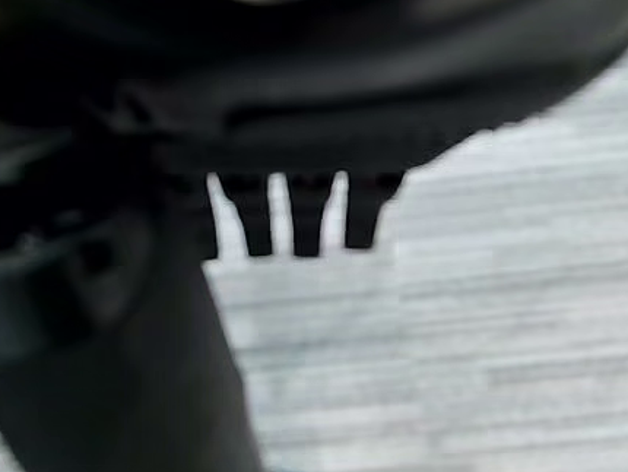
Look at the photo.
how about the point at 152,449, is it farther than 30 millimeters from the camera Yep.
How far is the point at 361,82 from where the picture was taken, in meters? About 0.050 meters.
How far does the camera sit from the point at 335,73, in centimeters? About 4.9 centimeters.
